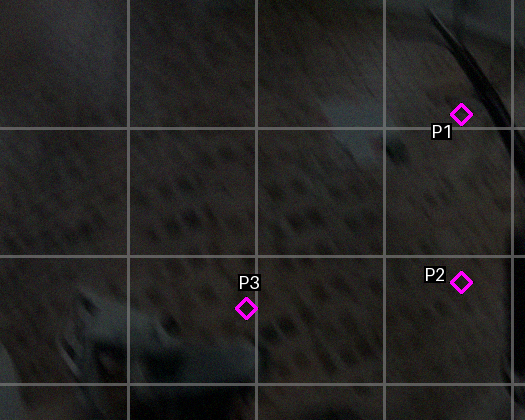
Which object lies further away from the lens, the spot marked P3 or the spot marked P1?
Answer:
The spot marked P1.
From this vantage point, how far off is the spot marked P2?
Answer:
735 mm.
